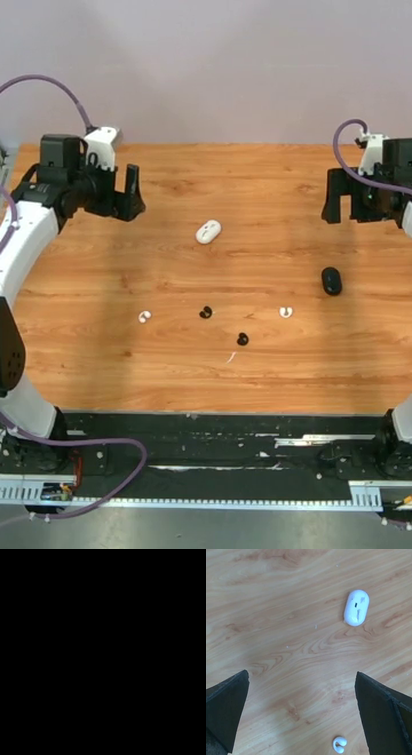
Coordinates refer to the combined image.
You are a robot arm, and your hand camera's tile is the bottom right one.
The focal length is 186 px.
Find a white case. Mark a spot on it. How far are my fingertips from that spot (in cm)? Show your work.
Where the fingertips would meet: pixel (301, 675), depth ≈ 14.9 cm
White case: pixel (356, 607), depth ≈ 33.0 cm
Forward = object depth - fingertip depth = 33.0 - 14.9 = 18.1 cm
Right of the fingertips ≈ 9.7 cm
Down from the fingertips ≈ -10.0 cm
Distance = √(forward² + right² + down²) = √(18.1² + 9.7² + (-10.0)²) = 22.8 cm
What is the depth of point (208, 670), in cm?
31.0
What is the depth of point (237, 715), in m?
0.124
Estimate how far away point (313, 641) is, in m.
0.340
